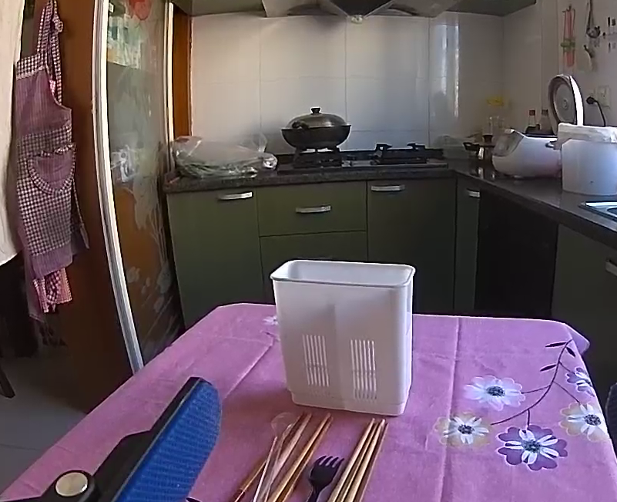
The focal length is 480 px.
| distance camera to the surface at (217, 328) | 76 cm |
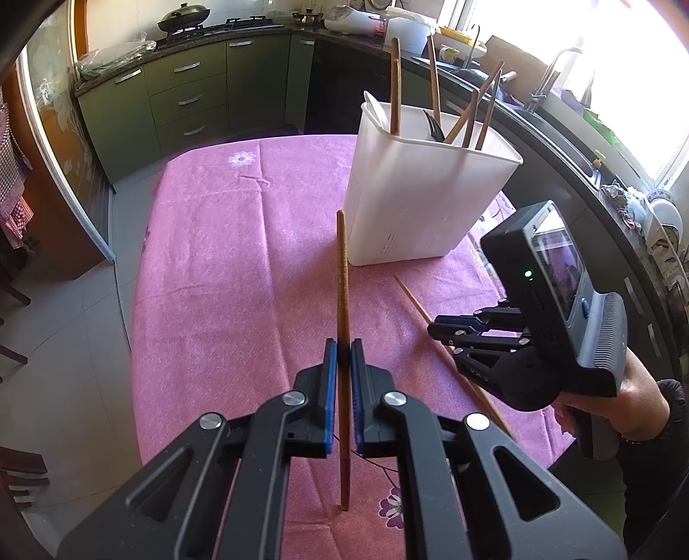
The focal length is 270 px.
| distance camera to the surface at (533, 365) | 13 cm |
